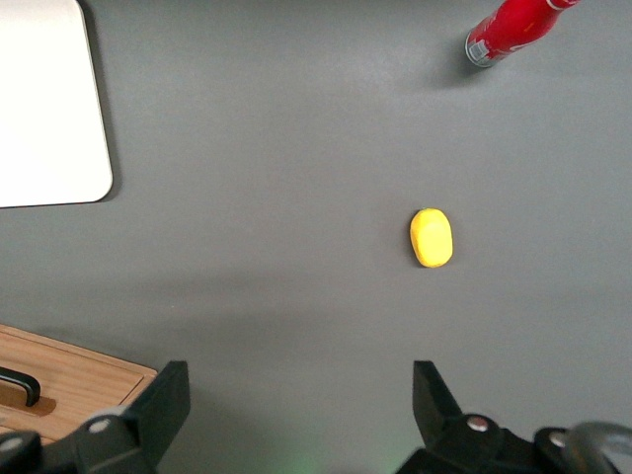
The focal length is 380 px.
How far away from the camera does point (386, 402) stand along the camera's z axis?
58.8 cm

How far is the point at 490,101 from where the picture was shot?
19.59 inches

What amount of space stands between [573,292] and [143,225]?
626 mm

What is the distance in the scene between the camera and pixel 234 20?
1.565 ft

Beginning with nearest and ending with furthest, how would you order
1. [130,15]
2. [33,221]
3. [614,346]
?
[130,15]
[33,221]
[614,346]

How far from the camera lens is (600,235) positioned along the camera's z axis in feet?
1.76

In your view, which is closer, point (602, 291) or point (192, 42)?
point (192, 42)

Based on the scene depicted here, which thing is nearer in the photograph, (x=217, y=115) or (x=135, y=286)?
(x=217, y=115)

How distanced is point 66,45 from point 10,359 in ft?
1.39

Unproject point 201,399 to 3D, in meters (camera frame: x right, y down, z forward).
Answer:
(-0.183, 0.251, 0.586)

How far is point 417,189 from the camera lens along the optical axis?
1.709ft

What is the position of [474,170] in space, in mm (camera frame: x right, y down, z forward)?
(210, -92, 516)

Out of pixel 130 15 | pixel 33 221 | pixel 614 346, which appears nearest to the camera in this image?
pixel 130 15

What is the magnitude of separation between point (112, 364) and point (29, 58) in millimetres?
427

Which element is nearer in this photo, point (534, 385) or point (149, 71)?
point (149, 71)

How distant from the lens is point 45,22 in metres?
0.48

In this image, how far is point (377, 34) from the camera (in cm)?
48.1

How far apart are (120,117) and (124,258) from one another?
0.19 metres

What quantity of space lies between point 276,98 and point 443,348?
43.1cm

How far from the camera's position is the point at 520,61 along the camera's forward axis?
1.600 ft

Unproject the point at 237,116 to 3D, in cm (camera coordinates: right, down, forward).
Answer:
(-10.9, -16.0, 50.1)

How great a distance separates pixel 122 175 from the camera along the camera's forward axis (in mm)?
516

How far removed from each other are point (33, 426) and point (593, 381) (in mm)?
772
